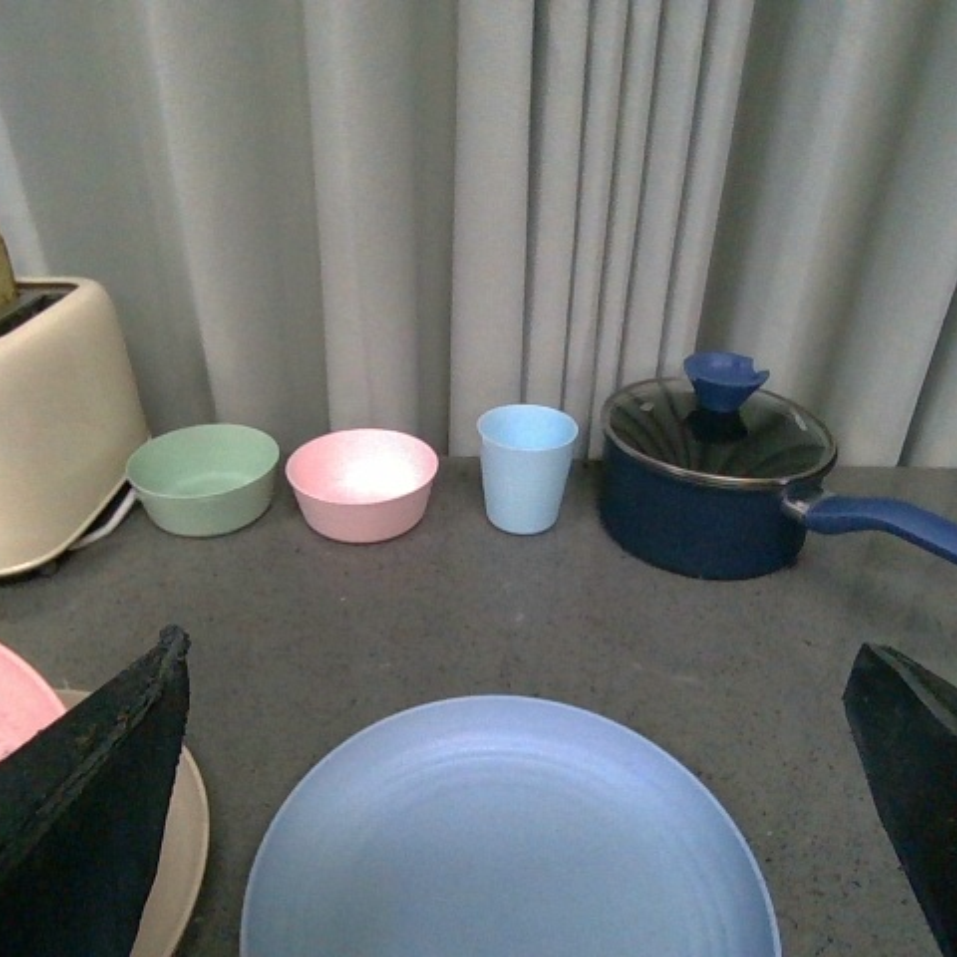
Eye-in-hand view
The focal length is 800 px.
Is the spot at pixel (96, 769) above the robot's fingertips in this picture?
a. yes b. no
b. no

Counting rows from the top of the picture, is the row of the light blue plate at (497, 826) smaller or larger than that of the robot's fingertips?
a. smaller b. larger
b. larger

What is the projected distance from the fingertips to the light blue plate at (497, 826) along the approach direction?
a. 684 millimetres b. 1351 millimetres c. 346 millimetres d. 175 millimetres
d. 175 millimetres

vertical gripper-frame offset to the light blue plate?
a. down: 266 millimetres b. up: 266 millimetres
a. down: 266 millimetres

